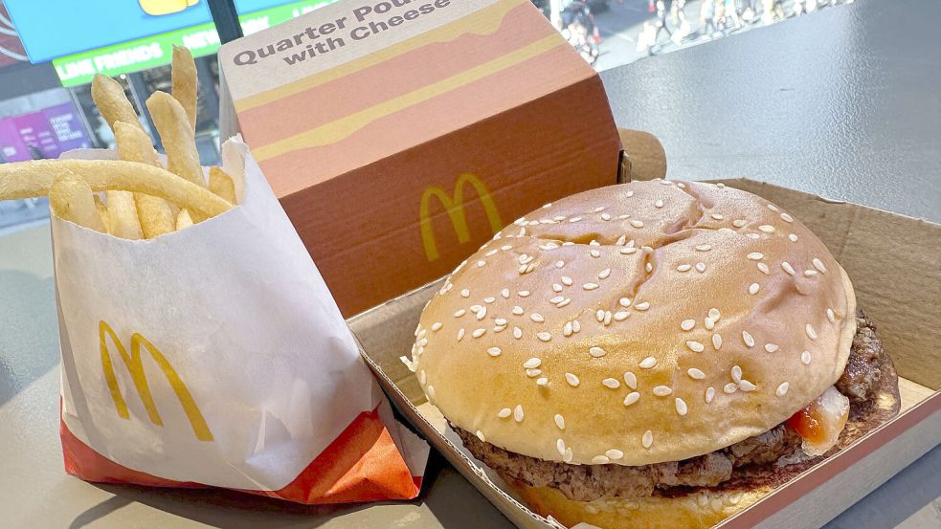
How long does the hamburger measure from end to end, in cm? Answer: around 10.9 cm
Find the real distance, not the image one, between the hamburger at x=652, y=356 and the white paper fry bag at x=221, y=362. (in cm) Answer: approx 9.6 cm
